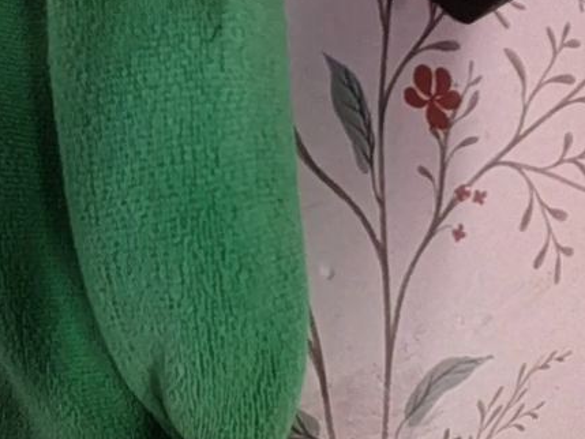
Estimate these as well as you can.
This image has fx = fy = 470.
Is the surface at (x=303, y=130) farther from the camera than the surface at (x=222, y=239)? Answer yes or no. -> yes
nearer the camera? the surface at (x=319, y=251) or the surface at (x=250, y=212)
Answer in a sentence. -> Checking the surface at (x=319, y=251) against the surface at (x=250, y=212), the one with less depth is the surface at (x=250, y=212).
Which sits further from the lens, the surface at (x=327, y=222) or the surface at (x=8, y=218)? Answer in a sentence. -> Of the surface at (x=8, y=218) and the surface at (x=327, y=222), the more remote from the camera is the surface at (x=327, y=222).
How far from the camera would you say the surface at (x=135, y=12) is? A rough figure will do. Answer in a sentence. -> The range from the camera to the surface at (x=135, y=12) is 0.07 m.
